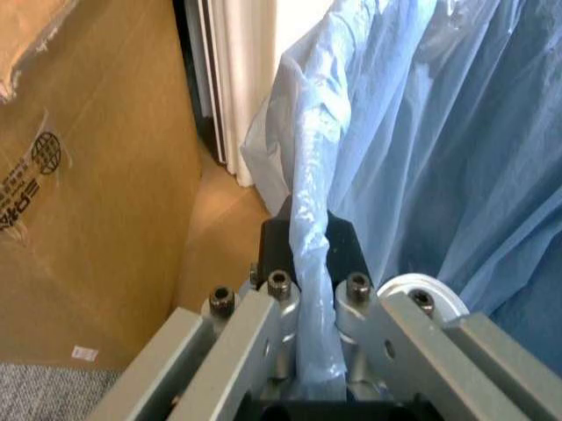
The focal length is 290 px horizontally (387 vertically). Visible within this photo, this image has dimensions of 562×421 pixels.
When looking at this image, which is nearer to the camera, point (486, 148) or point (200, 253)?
point (486, 148)

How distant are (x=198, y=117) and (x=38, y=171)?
0.508 meters

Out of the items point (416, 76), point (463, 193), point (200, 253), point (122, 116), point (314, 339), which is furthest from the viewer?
point (200, 253)

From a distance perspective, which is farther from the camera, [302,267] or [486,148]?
[486,148]

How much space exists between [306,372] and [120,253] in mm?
310

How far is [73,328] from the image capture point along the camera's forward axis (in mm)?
314

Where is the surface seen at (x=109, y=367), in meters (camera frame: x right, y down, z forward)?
(-0.250, 0.173, 0.416)

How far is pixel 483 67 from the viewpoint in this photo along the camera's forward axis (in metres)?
0.177

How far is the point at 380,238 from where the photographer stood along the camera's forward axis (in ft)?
0.812

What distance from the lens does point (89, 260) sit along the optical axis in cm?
28.0

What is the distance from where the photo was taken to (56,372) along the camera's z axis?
43.2cm

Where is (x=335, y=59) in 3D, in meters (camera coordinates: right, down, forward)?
(0.024, -0.048, 0.119)

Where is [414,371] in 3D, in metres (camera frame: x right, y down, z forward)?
(0.033, 0.030, 0.069)

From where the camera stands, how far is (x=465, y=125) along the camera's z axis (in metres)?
0.199

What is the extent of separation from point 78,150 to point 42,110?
0.044 metres

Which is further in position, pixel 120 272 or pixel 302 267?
pixel 120 272

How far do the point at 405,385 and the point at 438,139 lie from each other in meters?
0.176

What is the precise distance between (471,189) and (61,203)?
1.085 feet

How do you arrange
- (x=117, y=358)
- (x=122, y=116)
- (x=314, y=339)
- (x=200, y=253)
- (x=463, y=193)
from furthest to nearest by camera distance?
(x=200, y=253) → (x=117, y=358) → (x=122, y=116) → (x=463, y=193) → (x=314, y=339)

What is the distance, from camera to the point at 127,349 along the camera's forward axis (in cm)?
36.9

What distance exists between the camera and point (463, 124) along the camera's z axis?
0.653 ft

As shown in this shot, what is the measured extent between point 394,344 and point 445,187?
187mm

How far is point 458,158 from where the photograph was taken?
8.35 inches
